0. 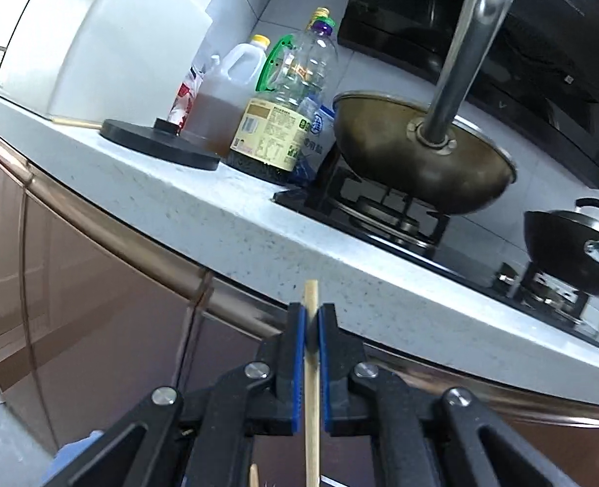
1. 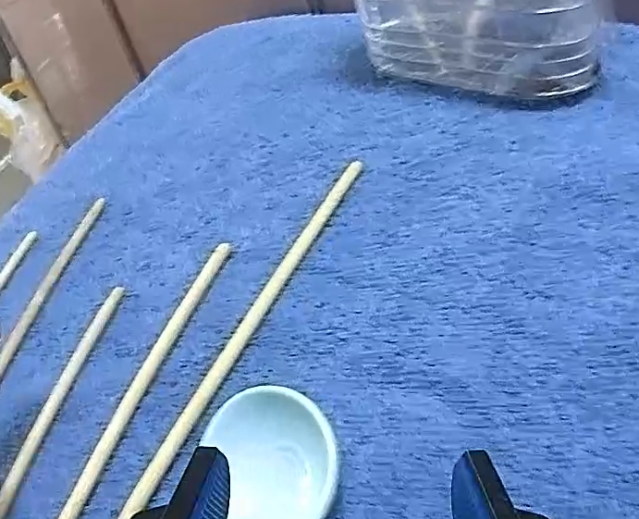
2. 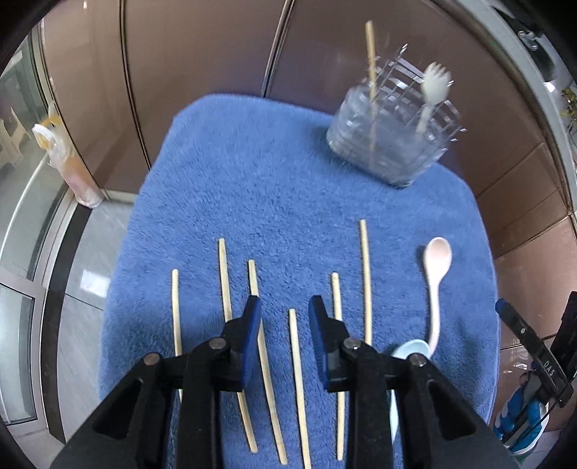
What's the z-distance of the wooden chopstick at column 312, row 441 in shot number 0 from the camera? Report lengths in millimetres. 113 millimetres
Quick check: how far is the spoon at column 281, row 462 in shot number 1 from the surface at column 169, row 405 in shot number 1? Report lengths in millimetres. 65 millimetres
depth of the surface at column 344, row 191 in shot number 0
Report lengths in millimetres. 548 millimetres
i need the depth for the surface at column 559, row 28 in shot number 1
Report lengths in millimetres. 243 millimetres
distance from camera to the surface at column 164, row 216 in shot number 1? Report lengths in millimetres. 290 millimetres
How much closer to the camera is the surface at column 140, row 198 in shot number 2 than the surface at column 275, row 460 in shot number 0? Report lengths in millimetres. 46 millimetres
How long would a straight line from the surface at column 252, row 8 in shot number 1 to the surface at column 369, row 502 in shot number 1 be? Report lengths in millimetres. 444 millimetres
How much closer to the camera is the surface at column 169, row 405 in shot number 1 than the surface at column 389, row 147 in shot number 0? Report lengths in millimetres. 160 millimetres
